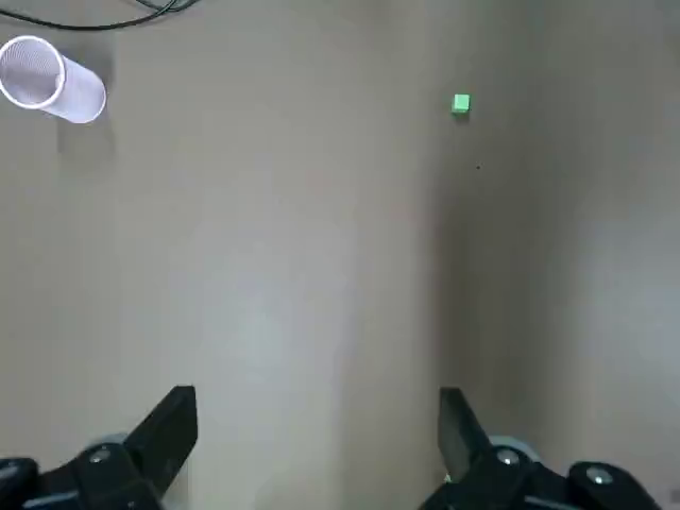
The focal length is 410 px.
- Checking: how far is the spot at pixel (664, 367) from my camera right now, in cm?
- 61.8 cm
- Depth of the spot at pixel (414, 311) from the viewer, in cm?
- 63.1 cm
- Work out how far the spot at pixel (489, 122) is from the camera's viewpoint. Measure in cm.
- 60.2 cm
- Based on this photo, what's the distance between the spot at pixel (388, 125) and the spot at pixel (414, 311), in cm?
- 28.2 cm
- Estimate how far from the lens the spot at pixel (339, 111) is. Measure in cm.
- 61.1 cm
